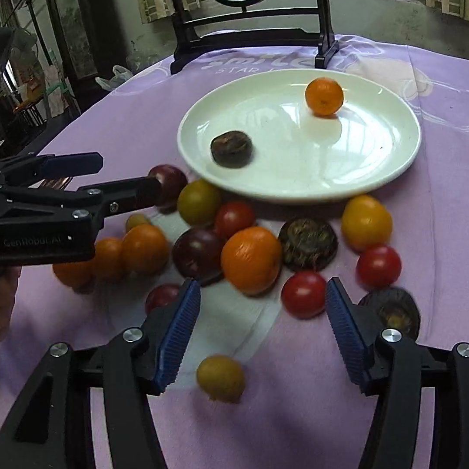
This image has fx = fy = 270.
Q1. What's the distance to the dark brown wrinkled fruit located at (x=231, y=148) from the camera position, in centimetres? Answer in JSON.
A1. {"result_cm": 24.2}

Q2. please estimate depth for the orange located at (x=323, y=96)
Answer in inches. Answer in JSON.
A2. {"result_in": 11.2}

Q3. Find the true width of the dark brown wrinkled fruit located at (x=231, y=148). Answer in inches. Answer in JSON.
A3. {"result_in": 1.6}

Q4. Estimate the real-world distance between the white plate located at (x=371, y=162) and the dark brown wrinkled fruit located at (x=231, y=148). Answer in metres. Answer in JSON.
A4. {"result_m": 0.134}

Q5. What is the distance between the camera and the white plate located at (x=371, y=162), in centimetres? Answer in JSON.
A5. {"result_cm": 24.0}

